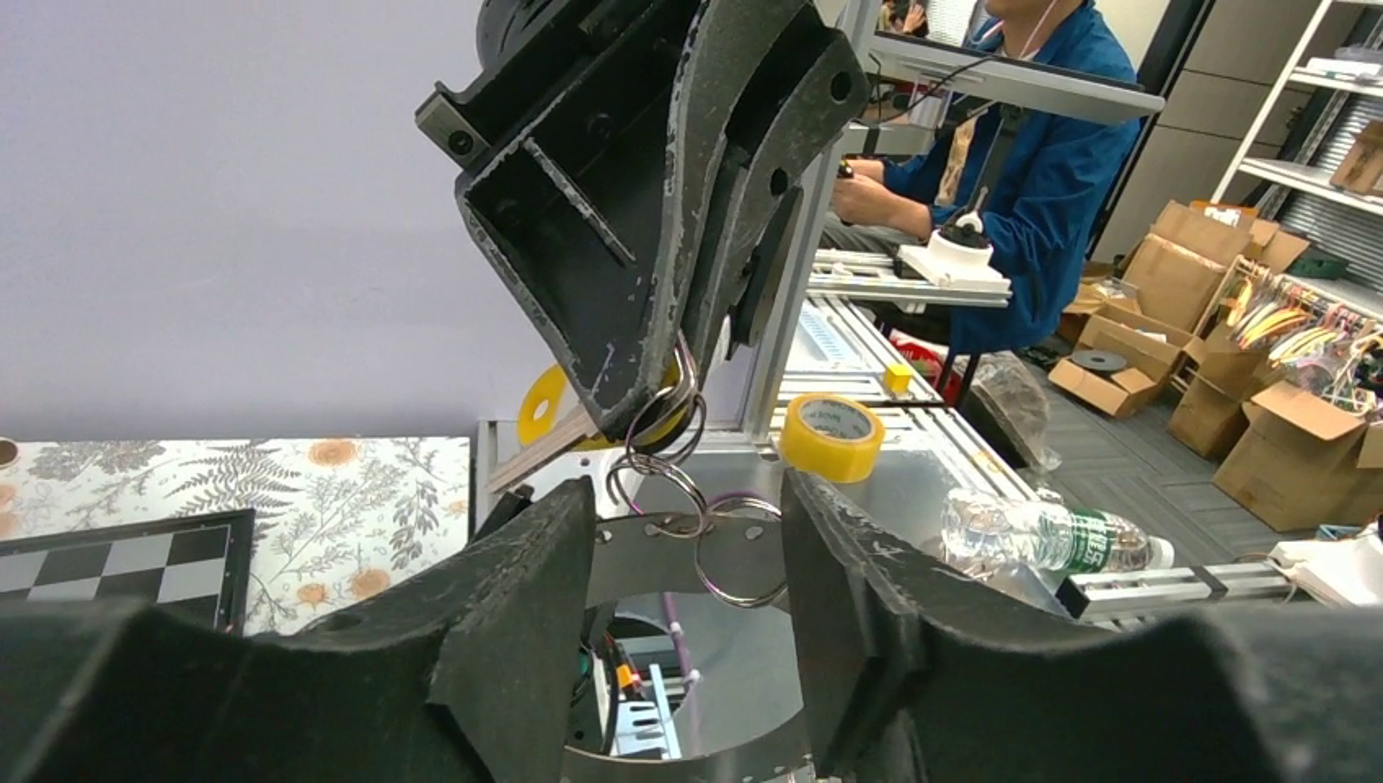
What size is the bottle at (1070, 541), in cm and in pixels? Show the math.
Real size ≈ 22.2 cm
Edges: (943, 522), (1172, 557)
Size in pixels = √((1172 − 943)² + (557 − 522)²) = 232 px
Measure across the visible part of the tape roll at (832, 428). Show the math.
Real size ≈ 10.1 cm
Edges: (785, 421), (878, 452)
Size in pixels = √((878 − 785)² + (452 − 421)²) = 98 px
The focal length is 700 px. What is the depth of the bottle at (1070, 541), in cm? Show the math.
Distance from the camera = focal length × real size ÷ size in pixels = 700 × 22.2 ÷ 232 = 67.0 cm
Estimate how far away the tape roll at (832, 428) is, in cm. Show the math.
Distance from the camera = focal length × real size ÷ size in pixels = 700 × 10.1 ÷ 98 = 72.1 cm
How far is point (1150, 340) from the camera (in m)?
2.976
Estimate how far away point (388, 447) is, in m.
0.671
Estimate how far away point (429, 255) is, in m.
0.627
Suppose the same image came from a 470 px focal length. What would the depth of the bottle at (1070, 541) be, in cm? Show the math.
Distance from the camera = focal length × real size ÷ size in pixels = 470 × 22.2 ÷ 232 = 45.0 cm
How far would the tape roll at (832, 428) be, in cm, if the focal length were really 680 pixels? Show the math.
Distance from the camera = focal length × real size ÷ size in pixels = 680 × 10.1 ÷ 98 = 70.1 cm
